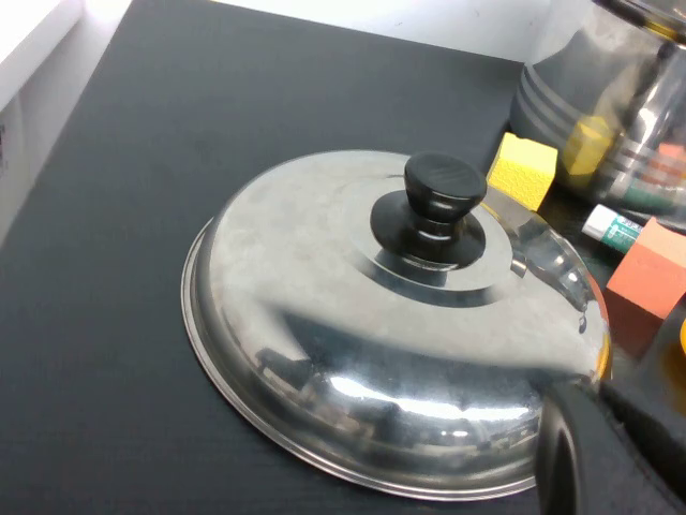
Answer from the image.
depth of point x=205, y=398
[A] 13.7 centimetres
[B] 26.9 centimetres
B
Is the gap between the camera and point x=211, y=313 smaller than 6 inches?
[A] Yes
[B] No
B
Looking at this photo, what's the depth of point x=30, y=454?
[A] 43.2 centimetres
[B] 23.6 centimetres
B
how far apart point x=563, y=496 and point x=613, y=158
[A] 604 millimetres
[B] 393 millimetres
B
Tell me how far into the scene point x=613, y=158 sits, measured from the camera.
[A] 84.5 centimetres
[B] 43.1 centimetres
B
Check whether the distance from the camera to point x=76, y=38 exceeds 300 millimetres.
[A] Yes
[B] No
A
